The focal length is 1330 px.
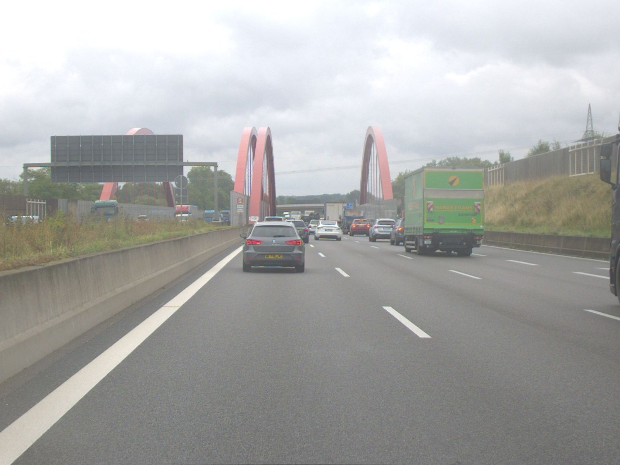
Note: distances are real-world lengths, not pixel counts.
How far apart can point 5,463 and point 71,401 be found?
8.73ft

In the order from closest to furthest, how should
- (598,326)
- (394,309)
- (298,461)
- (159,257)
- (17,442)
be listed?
(298,461) → (17,442) → (598,326) → (394,309) → (159,257)

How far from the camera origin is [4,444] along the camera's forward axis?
28.8 ft

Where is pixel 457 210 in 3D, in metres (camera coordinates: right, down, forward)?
(6.07, -0.89, 54.64)

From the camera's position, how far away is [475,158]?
2155 inches

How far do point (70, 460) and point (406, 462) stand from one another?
2107 mm

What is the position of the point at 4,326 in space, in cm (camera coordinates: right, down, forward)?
(-274, 84, 1187)

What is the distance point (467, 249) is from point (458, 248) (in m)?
0.42

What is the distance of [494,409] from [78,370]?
433 centimetres

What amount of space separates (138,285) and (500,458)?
14.7 meters

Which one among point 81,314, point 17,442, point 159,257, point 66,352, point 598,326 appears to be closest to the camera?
point 17,442

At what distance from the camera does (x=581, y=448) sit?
29.3 feet

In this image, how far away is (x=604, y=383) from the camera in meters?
12.7

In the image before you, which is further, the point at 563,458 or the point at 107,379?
the point at 107,379

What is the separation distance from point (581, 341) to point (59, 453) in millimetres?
9814

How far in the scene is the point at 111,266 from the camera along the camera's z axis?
1952 cm

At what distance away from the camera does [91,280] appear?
17.3 meters

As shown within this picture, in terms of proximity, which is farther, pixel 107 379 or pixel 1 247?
pixel 1 247

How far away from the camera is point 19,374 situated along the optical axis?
1209 centimetres

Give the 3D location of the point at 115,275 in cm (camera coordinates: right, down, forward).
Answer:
(-292, 64, 1985)

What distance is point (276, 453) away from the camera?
868 cm

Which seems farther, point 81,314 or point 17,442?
point 81,314

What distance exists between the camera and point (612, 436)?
9497 millimetres
